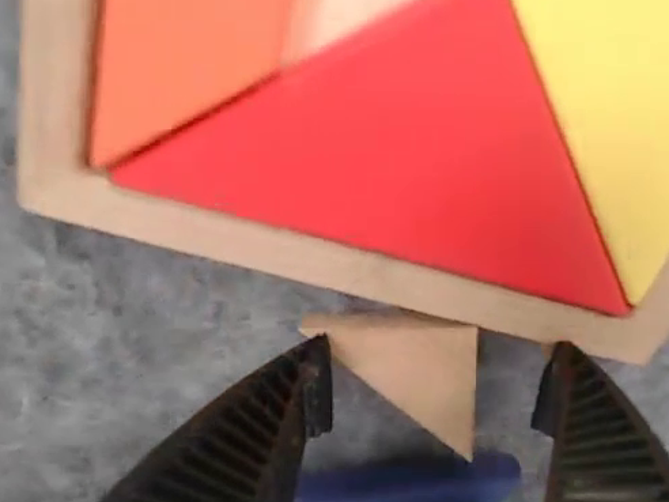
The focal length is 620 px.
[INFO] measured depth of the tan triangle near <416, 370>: 12.2 cm
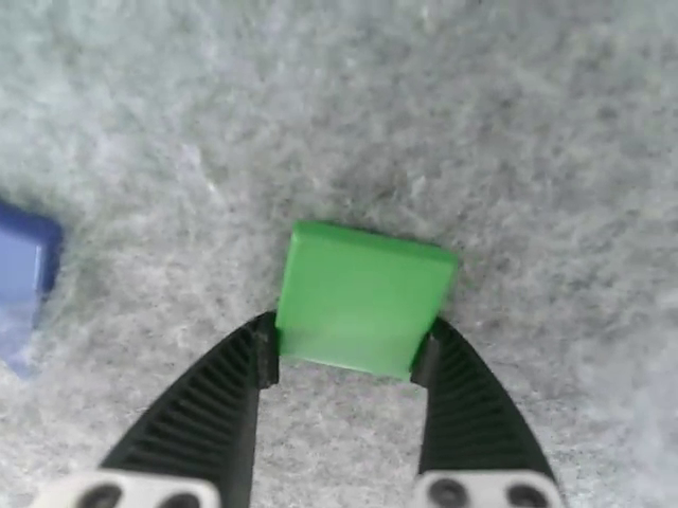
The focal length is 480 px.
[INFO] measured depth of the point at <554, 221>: 10.0 cm
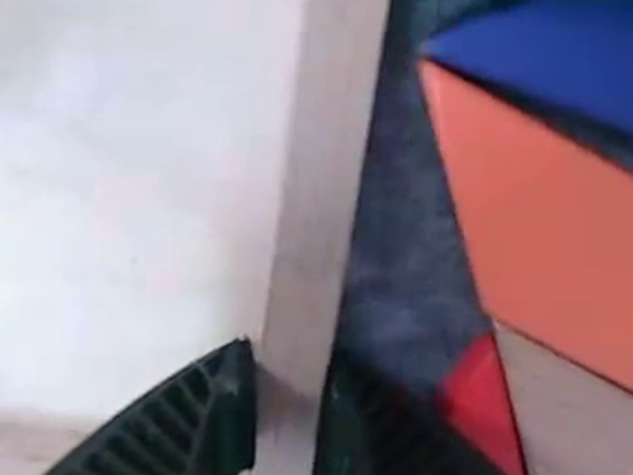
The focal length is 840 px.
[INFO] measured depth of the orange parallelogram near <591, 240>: 12.0 cm
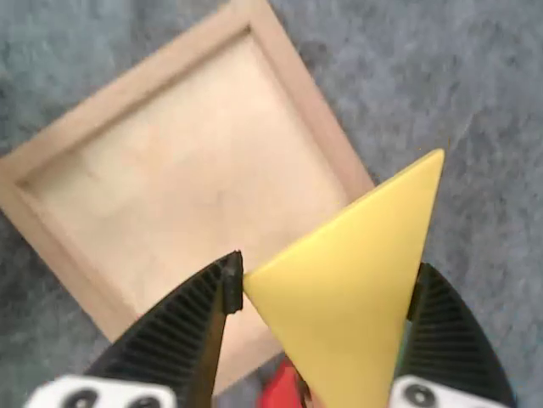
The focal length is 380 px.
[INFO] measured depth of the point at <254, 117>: 16.0 cm
